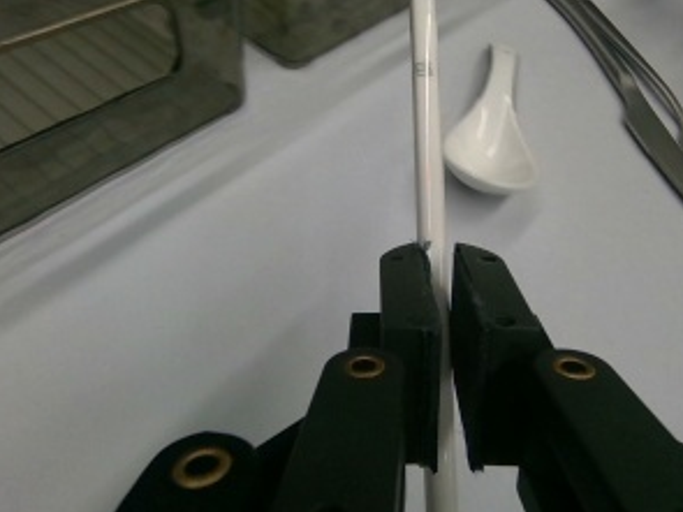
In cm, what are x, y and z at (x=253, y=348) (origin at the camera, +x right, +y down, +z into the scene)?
(-2.9, 3.1, 17.4)

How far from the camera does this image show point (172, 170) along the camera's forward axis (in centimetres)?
21.5

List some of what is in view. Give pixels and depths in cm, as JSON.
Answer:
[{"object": "white ceramic spoon", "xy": [491, 135], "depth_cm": 23.7}, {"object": "white chopstick", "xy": [427, 116], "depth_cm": 12.0}]

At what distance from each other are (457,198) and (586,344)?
0.081 meters

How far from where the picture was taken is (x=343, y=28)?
26.3 cm

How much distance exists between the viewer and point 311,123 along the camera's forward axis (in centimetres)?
23.7

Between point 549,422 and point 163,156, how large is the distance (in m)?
0.196

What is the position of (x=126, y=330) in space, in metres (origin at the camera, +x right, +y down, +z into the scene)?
(-0.071, 0.025, 0.175)

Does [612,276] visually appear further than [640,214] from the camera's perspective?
No

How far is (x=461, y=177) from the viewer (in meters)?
0.214

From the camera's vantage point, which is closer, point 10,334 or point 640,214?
point 10,334

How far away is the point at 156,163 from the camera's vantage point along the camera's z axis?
8.49 inches

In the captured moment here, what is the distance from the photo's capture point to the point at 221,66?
214 mm

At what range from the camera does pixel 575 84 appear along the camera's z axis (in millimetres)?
275

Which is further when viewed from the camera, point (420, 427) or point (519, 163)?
point (519, 163)

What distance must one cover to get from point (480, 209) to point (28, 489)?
18.3 cm

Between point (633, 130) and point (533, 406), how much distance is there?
24.2cm

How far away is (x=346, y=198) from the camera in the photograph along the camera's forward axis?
21.4cm
